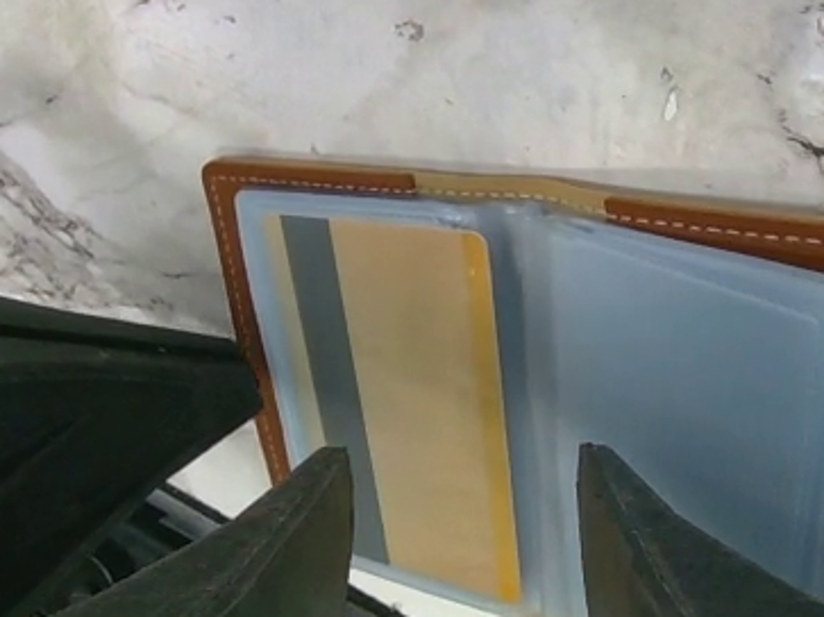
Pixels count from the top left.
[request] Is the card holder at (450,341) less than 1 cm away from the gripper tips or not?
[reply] No.
